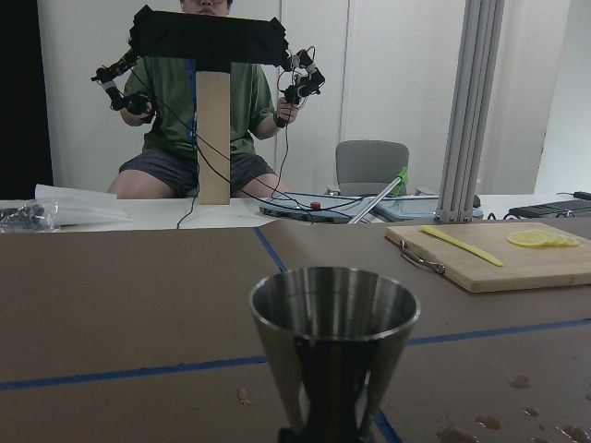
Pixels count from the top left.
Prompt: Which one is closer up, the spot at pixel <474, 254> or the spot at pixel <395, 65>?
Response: Going with the spot at pixel <474, 254>.

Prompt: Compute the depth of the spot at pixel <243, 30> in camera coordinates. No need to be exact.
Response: Looks like 1.2 metres.

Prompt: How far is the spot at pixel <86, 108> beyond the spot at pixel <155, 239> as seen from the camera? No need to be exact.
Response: I'd say 1.7 metres.

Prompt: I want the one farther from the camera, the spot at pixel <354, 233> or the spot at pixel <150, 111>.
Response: The spot at pixel <150, 111> is further away.

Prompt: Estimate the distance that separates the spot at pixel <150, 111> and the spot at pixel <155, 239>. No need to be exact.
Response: About 1.2 metres apart.

